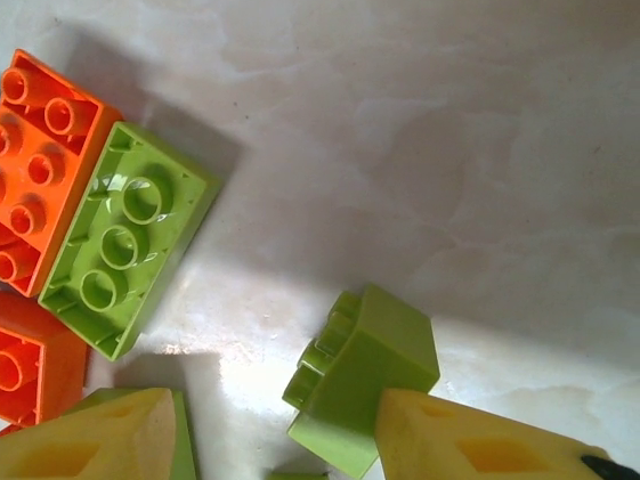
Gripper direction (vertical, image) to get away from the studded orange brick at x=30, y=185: down.
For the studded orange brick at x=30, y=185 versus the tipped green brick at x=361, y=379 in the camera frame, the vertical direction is up.
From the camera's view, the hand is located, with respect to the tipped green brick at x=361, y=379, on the left.
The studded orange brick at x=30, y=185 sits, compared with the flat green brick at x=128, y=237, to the left in the photo.
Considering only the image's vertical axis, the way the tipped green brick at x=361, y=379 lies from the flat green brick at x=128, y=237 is down.
